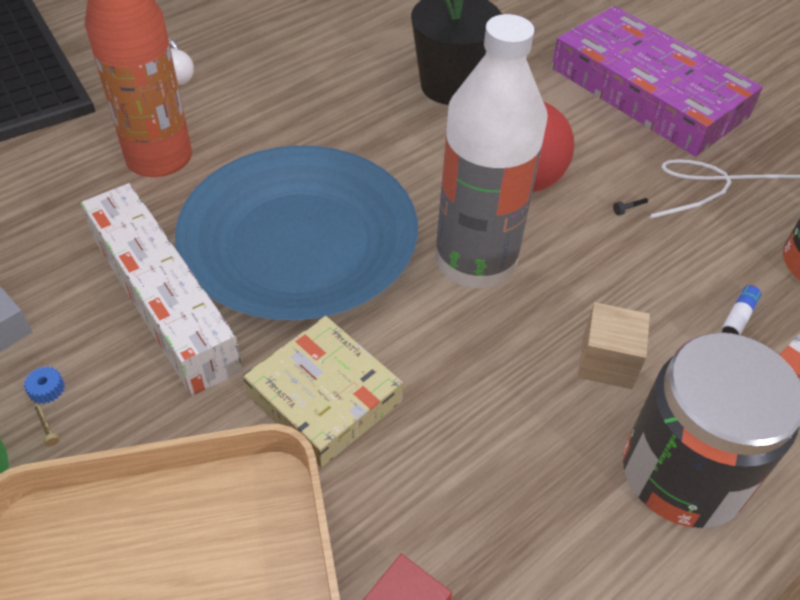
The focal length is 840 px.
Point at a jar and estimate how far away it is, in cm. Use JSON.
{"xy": [712, 429], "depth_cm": 47.0}
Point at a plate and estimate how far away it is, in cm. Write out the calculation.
Pixel: (297, 232)
Opposite edges: (175, 232), (417, 232)
Apparent size = 417 - 175 = 242 px
Real size: about 19.4 cm
Depth = focal length * real size / apparent size = 840 * 19.4 / 242 = 67.3 cm
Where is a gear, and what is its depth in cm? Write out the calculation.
Pixel: (44, 385)
Opposite edges: (36, 370), (52, 401)
Apparent size = sqrt((52 - 36)^2 + (401 - 370)^2) = 35 px
Real size: about 2.6 cm
Depth = focal length * real size / apparent size = 840 * 2.6 / 35 = 62.4 cm
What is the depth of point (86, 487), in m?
0.551
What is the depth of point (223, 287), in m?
0.645
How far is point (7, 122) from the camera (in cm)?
76.3
